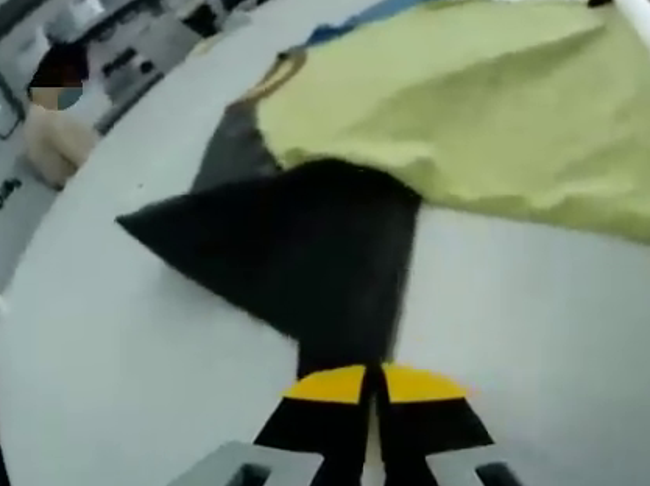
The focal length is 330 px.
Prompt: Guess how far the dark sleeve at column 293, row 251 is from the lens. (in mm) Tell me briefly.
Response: 173 mm or so.

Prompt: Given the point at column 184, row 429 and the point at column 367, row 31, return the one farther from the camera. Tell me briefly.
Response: Looks like the point at column 367, row 31.

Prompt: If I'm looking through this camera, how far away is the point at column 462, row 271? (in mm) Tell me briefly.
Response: That's 138 mm.

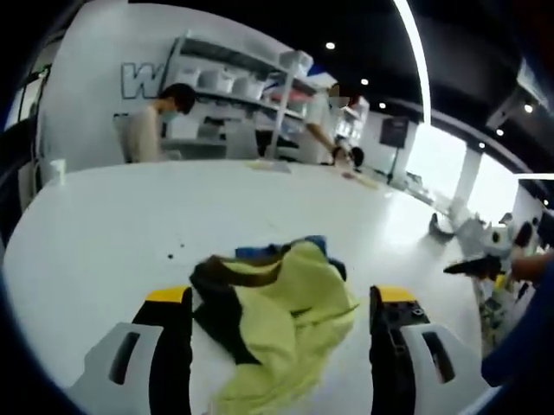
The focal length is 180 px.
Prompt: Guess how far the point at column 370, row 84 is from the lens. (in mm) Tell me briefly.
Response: 3622 mm or so.

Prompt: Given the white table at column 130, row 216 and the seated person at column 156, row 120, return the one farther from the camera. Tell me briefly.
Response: Looks like the seated person.

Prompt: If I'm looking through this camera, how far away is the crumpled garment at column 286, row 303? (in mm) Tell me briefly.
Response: That's 195 mm.

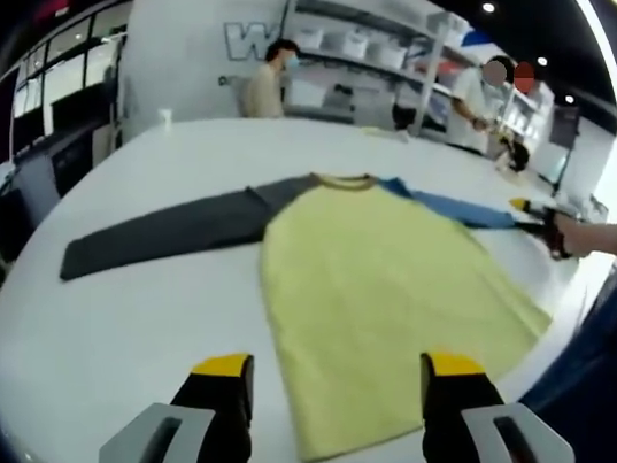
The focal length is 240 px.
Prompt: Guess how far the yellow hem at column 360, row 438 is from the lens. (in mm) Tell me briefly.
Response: 125 mm or so.

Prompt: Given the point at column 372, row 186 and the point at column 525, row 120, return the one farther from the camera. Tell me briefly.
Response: Looks like the point at column 525, row 120.

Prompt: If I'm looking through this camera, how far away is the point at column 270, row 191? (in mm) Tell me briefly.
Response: That's 412 mm.

